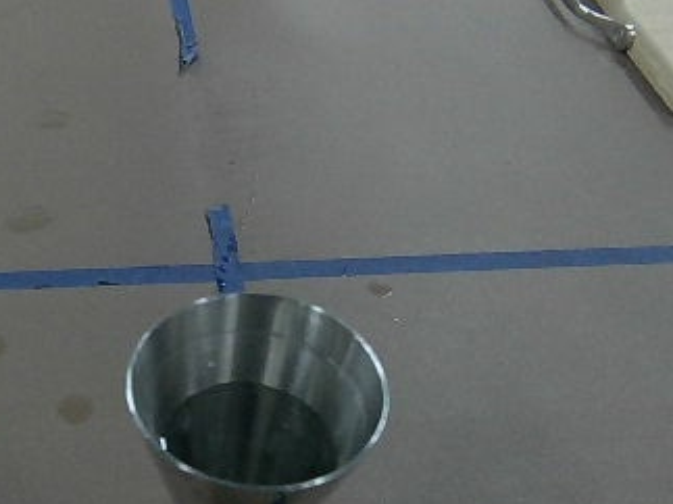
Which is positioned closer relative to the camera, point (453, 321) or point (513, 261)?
point (453, 321)

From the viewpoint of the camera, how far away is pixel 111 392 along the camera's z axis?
0.32 m

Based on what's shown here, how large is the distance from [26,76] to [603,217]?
0.27 metres

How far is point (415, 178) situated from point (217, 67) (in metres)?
0.12

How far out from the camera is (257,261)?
1.241 ft

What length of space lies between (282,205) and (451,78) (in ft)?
0.46

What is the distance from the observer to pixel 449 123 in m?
0.47

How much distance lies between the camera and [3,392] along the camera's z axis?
310 millimetres

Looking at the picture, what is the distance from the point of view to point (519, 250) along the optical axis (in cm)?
40.4

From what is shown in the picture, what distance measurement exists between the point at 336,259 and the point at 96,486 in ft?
0.46

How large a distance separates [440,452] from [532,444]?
0.03 m

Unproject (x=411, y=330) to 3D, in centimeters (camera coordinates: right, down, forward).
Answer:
(2.7, 2.9, 36.0)

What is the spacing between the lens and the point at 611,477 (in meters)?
0.32

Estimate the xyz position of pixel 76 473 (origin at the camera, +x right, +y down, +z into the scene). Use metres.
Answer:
(-0.080, 0.069, 0.289)

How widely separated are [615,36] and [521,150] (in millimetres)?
120

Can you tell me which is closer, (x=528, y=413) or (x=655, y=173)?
(x=528, y=413)

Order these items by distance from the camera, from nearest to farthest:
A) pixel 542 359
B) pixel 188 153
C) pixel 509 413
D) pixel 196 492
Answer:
pixel 196 492
pixel 509 413
pixel 542 359
pixel 188 153

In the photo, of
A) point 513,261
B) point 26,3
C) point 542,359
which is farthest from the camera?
point 26,3

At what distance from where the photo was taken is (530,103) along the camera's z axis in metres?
0.49

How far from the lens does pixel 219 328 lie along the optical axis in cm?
19.2

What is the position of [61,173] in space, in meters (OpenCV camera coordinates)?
(-0.117, -0.034, 0.405)

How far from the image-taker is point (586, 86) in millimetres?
513

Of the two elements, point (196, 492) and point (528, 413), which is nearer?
point (196, 492)
